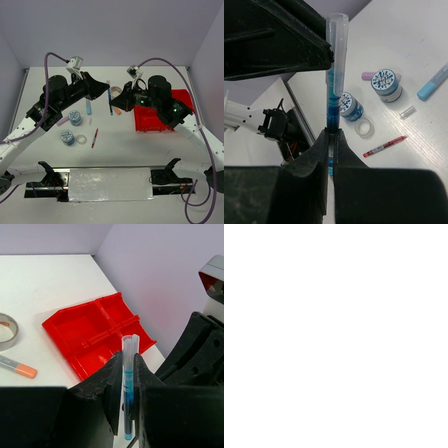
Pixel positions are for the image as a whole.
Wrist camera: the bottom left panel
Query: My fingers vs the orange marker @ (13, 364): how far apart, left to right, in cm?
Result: Left 29 centimeters.
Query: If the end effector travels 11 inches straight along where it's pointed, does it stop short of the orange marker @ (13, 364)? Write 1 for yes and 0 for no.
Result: 0
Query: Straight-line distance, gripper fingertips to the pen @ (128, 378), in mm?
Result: 20 millimeters.
